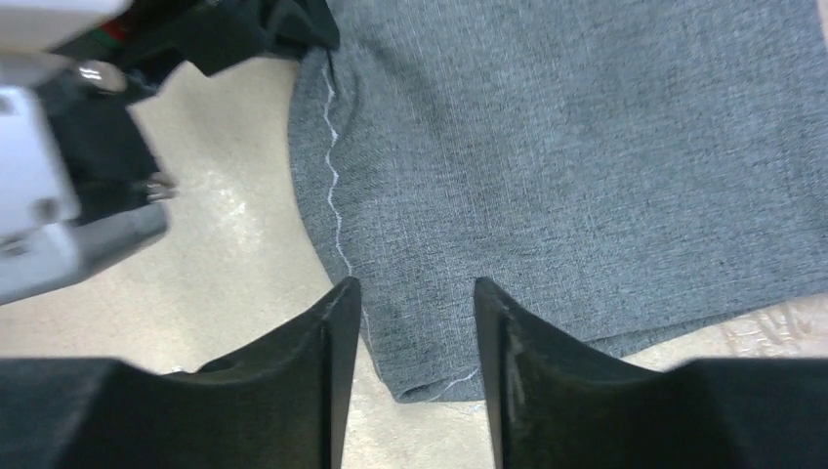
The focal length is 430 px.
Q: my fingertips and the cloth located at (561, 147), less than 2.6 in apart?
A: nope
